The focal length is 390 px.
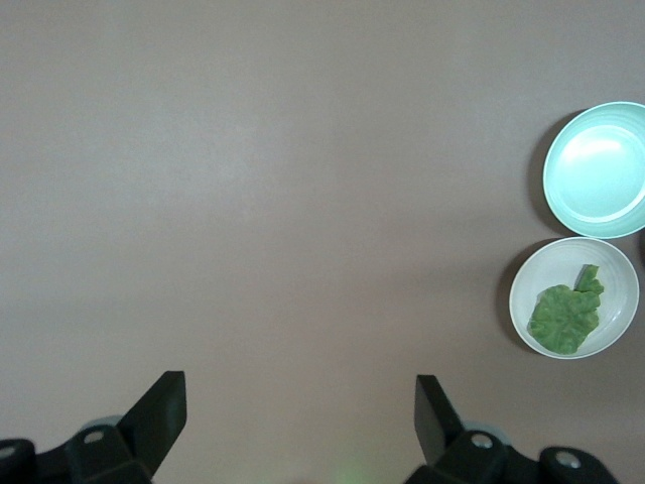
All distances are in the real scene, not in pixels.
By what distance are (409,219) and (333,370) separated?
0.929ft

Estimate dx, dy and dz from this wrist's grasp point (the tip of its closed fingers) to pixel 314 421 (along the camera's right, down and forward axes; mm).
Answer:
(-8, 243, 513)

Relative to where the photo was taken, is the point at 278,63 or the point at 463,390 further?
the point at 463,390

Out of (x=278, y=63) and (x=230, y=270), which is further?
(x=230, y=270)

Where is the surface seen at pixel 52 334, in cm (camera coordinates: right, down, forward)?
(-46.9, 15.1, 66.5)

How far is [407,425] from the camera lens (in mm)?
673

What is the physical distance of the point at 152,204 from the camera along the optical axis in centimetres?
62.3

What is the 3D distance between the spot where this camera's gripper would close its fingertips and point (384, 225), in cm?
47.4

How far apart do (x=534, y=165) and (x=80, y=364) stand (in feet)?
2.69

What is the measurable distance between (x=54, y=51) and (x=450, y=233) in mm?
669

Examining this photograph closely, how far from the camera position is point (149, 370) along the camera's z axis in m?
0.67

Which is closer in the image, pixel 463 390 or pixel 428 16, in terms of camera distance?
pixel 428 16

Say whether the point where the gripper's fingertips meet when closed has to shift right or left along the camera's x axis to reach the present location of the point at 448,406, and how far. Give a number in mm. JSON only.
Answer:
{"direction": "right", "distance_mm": 50}

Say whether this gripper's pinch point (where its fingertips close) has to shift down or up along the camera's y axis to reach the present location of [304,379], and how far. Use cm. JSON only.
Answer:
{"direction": "down", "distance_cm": 16.5}

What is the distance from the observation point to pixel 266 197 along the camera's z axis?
0.61 metres

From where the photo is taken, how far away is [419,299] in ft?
2.09

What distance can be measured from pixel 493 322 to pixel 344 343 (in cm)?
24.8

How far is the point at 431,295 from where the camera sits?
63.4 cm

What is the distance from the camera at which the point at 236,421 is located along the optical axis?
682 mm

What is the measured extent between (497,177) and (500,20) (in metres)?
0.23

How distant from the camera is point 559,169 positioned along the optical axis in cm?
58.8

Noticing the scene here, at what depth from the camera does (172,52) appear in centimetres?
58.4

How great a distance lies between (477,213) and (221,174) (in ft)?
1.33

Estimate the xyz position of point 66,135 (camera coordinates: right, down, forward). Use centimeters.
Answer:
(-40.8, -17.4, 60.9)

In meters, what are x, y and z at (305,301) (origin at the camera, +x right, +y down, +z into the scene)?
(-0.032, 0.091, 0.642)
